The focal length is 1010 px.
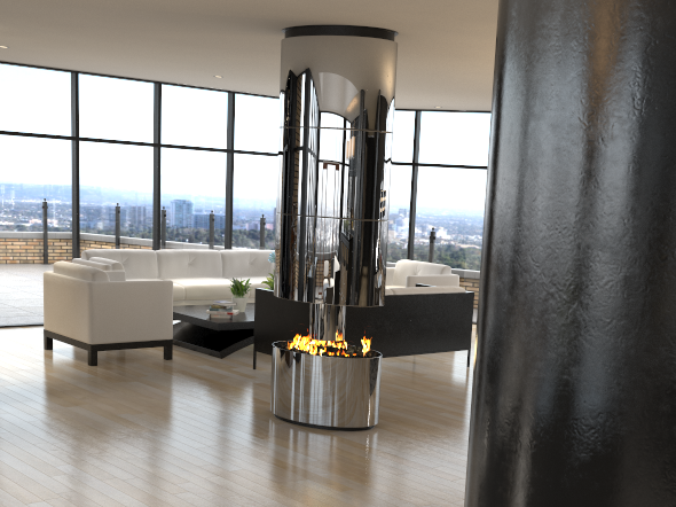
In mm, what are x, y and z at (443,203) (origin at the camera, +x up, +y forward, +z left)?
(655, 13520, -1406)

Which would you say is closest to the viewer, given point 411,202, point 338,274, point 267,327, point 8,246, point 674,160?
point 674,160

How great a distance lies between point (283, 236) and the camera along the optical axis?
7266 millimetres

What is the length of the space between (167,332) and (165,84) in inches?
146

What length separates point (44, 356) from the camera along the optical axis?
9564 mm

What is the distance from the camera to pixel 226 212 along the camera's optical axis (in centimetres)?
1284

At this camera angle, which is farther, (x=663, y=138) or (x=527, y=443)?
(x=527, y=443)

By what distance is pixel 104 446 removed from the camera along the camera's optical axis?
21.2ft

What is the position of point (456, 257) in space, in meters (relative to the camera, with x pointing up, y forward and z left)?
(-0.05, 13.45, -1.57)

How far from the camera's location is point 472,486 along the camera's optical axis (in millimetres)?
2247

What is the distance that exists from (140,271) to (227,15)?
17.6ft

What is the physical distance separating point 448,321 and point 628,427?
7.77 metres

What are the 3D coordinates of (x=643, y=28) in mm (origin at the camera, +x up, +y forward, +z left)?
(428, 1957, -583)

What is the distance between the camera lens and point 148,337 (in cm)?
949

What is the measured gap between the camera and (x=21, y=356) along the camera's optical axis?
9509 mm

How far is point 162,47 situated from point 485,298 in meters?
7.10

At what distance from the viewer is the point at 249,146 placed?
42.6 ft

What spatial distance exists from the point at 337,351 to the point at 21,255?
5.33 metres

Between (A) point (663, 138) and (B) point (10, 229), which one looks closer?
(A) point (663, 138)

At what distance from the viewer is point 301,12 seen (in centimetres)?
652

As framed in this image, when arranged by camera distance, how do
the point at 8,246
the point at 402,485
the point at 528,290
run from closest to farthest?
the point at 528,290
the point at 402,485
the point at 8,246

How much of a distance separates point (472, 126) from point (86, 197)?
16.1ft
